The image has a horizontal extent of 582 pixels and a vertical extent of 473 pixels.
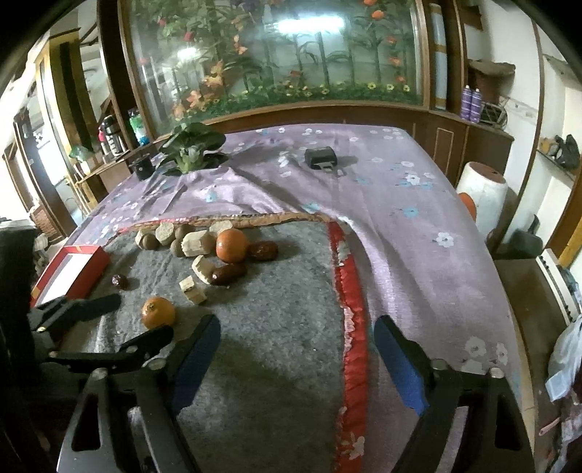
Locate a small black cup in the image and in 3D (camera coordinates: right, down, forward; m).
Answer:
(143,167), at (-0.428, -0.260, 0.498)

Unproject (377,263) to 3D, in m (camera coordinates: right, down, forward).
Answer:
(0.078, 0.005, 0.198)

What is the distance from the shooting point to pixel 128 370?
3.64 inches

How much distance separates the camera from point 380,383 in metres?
0.128

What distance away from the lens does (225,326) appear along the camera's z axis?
17.6 centimetres

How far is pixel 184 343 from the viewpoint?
8.2cm

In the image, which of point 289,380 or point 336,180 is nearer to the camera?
point 289,380

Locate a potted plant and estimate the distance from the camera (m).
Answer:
(191, 147), 0.373 m

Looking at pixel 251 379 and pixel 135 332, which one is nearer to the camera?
pixel 251 379

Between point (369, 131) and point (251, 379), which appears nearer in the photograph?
point (251, 379)

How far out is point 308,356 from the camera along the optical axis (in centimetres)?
14.9

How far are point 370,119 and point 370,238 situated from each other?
1.194m

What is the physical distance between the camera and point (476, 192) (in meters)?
0.788

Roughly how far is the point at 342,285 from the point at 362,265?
3.3 centimetres

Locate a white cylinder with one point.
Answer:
[482, 197]

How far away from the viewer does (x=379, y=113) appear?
101.2 centimetres

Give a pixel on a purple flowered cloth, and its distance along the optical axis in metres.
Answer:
[382,204], 0.266 metres

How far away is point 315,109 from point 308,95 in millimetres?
103

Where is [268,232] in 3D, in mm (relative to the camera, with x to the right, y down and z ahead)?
(-27, -29, 245)

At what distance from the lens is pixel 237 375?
14.5 centimetres

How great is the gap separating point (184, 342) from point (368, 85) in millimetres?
1423
